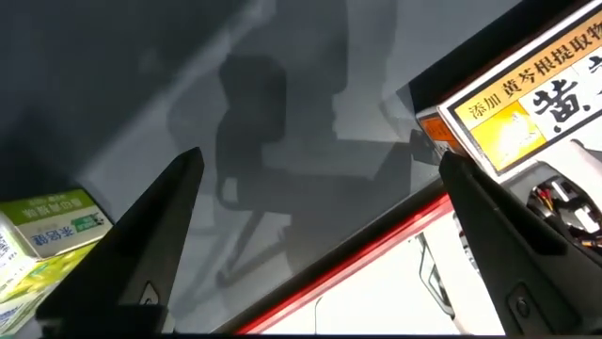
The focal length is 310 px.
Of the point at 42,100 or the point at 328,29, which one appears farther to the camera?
the point at 42,100

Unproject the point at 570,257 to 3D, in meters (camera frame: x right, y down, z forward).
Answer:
(0.069, 0.020, 0.078)

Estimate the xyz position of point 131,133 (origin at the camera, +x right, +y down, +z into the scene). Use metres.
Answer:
(-0.100, -0.026, 0.184)

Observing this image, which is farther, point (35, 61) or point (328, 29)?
point (35, 61)

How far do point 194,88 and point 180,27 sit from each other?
33 millimetres

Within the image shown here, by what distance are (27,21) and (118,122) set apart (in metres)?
0.080

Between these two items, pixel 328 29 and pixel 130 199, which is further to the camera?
pixel 130 199

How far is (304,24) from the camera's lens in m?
0.160

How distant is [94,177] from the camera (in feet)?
0.637

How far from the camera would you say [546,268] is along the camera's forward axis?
75 millimetres

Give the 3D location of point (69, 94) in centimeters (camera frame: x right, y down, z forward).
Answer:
(-14.0, -5.0, 18.8)

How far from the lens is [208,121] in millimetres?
174

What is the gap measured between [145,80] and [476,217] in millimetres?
179

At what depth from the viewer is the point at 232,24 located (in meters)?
0.163

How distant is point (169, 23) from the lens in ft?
0.556

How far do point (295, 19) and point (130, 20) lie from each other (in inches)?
3.73

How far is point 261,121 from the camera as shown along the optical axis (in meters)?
0.170

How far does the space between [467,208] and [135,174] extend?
6.98 inches

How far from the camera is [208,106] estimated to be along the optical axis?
173 mm

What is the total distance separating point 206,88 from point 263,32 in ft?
0.142

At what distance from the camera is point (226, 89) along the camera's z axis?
17.0 cm
